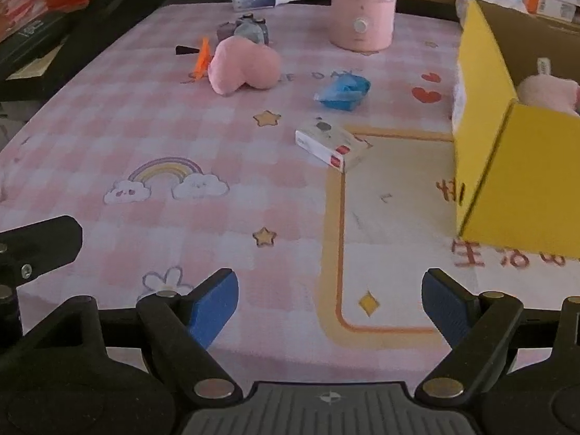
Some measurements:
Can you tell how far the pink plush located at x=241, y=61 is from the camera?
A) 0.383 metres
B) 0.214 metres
A)
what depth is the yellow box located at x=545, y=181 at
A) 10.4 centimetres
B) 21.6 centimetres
B)
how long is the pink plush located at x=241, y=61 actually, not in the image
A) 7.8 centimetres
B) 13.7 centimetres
A)
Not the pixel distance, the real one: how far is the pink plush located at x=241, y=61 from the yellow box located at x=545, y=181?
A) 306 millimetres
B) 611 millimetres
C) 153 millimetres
A)
